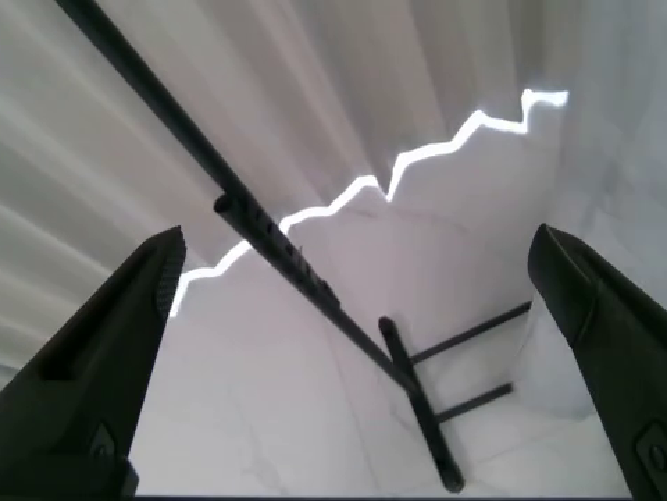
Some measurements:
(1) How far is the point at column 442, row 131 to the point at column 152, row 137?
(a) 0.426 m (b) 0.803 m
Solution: b
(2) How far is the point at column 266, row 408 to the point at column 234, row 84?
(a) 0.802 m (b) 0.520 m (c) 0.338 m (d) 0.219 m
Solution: a
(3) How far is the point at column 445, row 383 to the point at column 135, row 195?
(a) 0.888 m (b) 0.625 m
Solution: a
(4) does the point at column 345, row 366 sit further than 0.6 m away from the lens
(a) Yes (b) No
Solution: a
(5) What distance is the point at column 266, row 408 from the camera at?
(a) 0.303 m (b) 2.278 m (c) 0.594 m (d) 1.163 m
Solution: d
